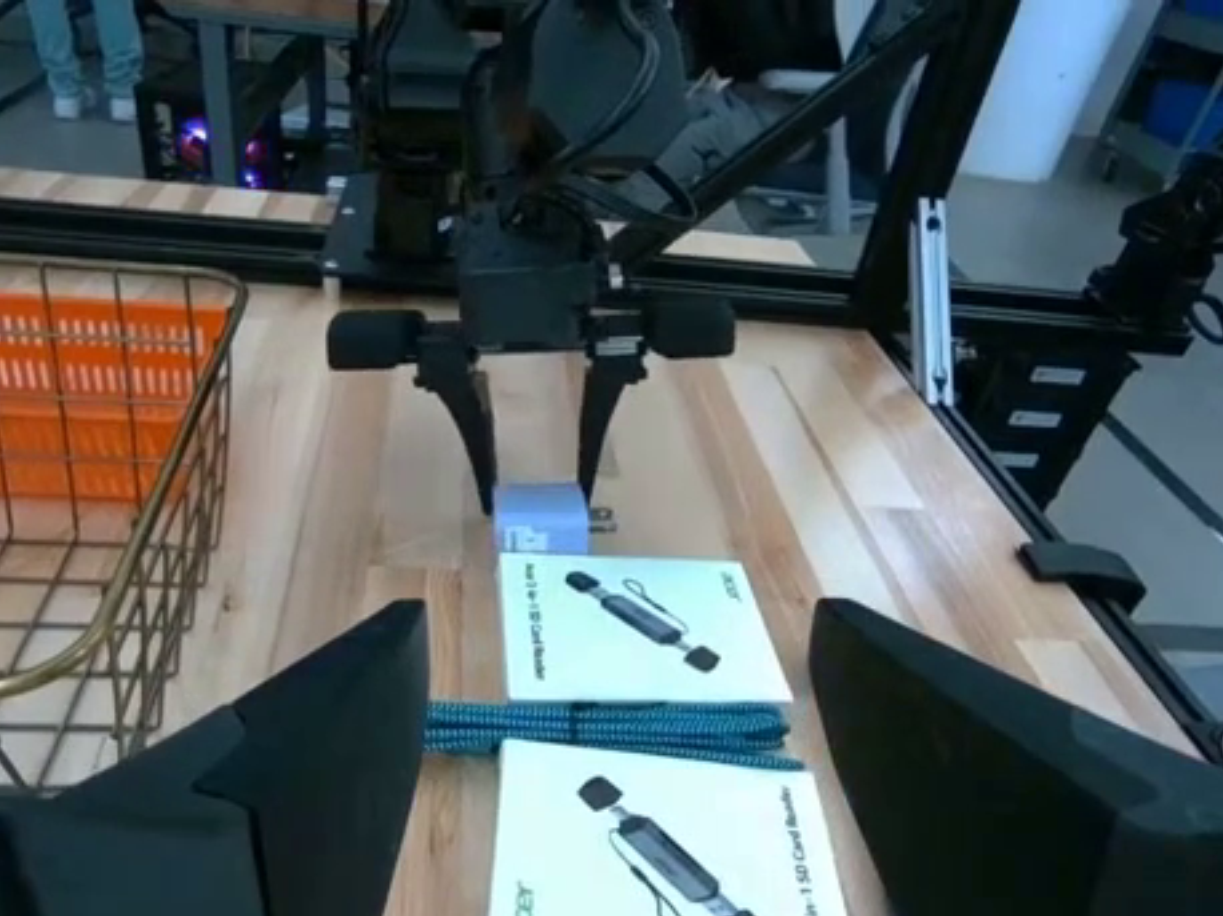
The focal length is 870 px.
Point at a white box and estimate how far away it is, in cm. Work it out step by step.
Pixel: (612, 818)
Endpoints: (495, 850), (831, 850)
Apparent span = 831 - 495 = 336 px
True span ~ 11.6 cm
Depth = focal length * true span / apparent span = 870 * 11.6 / 336 = 30.0 cm
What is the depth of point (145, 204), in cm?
69.7
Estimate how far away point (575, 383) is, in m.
0.56
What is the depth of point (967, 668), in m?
0.08
